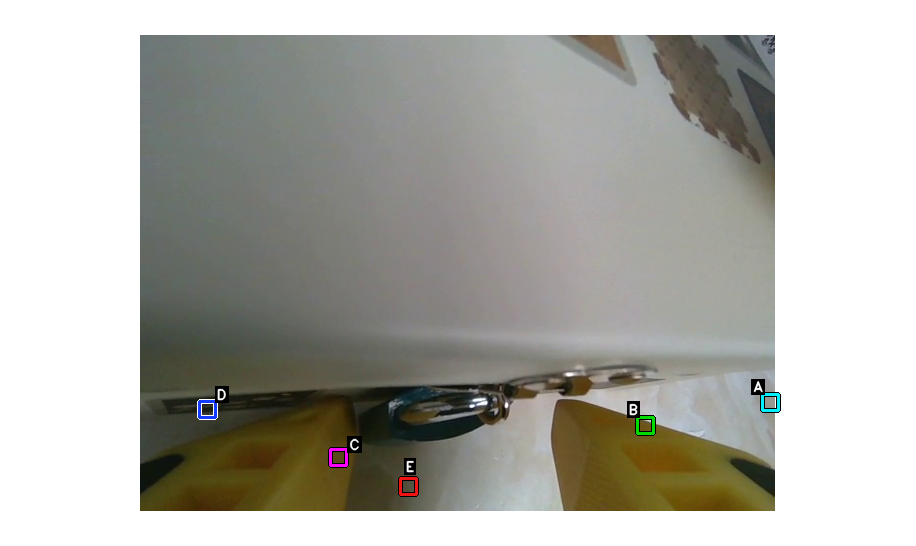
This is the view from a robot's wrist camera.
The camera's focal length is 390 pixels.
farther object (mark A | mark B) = mark A
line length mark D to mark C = 3.2 cm
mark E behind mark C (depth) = 2.3 cm
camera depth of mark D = 8.6 cm
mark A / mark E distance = 23.2 cm
